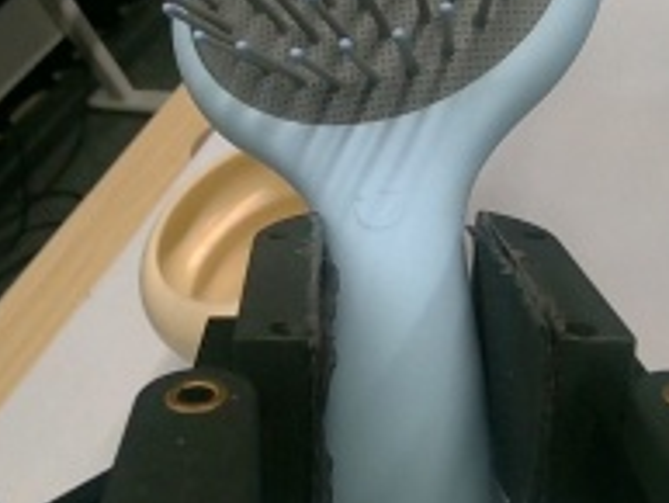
Q1. Estimate how far from the lens the brush seen at (x=386, y=74) is. Tell me briefly.
A1. 9.2 centimetres, roughly.

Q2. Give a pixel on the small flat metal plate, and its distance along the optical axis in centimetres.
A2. I can't find the small flat metal plate in this picture.

